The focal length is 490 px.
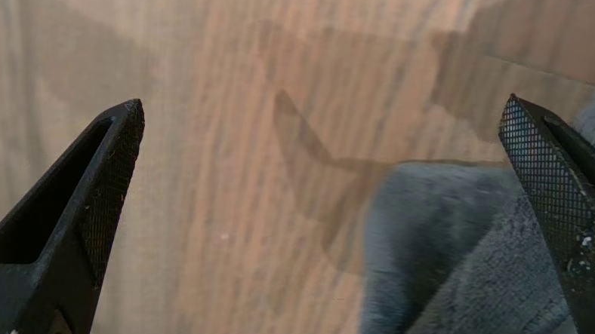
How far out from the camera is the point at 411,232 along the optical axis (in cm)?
16.9

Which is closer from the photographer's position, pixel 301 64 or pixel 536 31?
pixel 536 31

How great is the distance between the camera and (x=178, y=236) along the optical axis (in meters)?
0.273

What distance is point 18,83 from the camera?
313 mm

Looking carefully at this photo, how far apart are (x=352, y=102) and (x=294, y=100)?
26 mm

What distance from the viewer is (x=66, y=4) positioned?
0.852ft

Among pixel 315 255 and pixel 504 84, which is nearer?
pixel 504 84

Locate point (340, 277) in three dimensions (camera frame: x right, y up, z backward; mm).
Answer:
(18, -49, -222)

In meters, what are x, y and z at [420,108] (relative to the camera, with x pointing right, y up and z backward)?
(0.044, 0.022, -0.176)

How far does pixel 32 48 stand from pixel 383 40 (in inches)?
9.06

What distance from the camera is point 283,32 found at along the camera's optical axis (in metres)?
0.194

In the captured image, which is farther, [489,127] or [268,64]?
[268,64]

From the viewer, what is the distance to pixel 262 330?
0.262 meters

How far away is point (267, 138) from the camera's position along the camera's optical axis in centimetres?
21.6

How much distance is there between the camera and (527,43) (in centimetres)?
15.1

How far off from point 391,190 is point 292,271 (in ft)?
0.252

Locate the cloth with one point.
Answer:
(457, 285)

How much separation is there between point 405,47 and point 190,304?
7.78 inches
